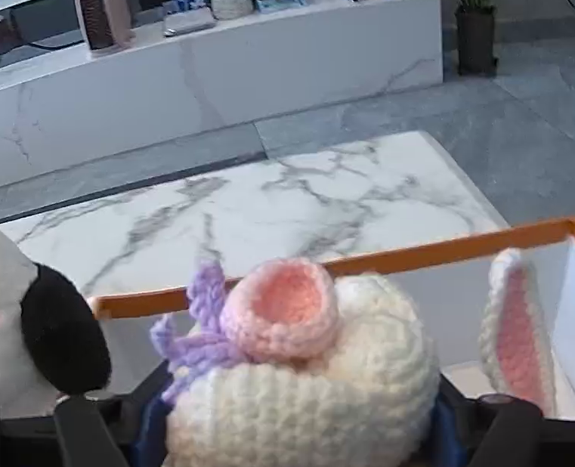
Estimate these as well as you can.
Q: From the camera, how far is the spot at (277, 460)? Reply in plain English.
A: The spot at (277, 460) lies at roughly 0.090 m from the camera.
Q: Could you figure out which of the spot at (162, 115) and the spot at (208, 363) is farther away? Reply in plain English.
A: Ranking the spot at (162, 115) and the spot at (208, 363) by depth, the farther comes out as the spot at (162, 115).
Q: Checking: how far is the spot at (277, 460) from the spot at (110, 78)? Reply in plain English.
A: distance from the spot at (277, 460) to the spot at (110, 78) is roughly 1.593 m
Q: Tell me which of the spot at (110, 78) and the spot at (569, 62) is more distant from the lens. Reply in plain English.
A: Comparing the spot at (569, 62) and the spot at (110, 78), the more distant object is the spot at (569, 62).
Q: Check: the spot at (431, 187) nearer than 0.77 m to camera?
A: yes
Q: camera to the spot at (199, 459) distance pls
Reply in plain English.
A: The range from the camera to the spot at (199, 459) is 0.090 m.
